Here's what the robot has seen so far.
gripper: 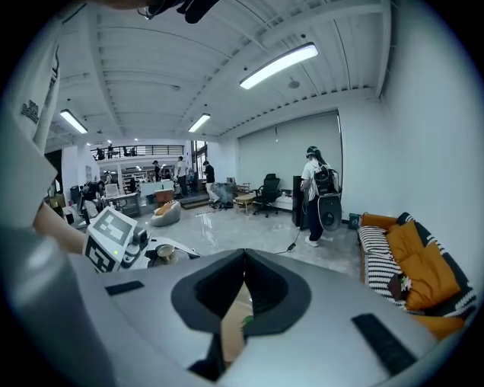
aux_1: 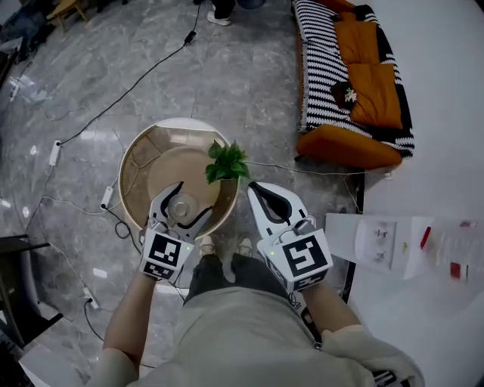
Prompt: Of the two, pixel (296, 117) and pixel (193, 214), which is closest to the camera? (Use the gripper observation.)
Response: pixel (296, 117)

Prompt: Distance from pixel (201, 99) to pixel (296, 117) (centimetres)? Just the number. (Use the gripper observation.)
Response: 247

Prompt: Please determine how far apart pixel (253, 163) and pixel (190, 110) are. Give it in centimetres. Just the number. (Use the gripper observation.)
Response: 267

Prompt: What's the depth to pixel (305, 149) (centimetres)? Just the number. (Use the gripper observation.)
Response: 276

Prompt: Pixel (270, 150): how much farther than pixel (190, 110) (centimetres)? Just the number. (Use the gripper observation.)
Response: 106

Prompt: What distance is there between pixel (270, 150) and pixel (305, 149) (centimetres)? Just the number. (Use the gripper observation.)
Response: 114

